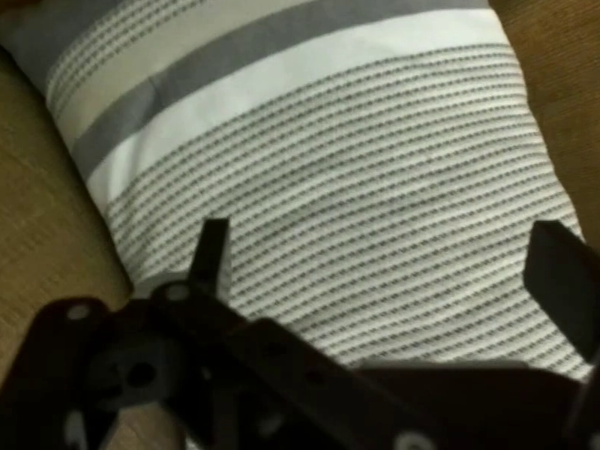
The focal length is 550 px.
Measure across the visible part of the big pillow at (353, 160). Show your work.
True size ≈ 28.2 cm
Edges: (117, 248), (526, 96)
Apparent size = √((526 - 117)² + (248 - 96)²) = 436 px
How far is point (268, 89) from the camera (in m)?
0.318
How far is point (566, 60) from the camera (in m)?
0.448
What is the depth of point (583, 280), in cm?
13.0
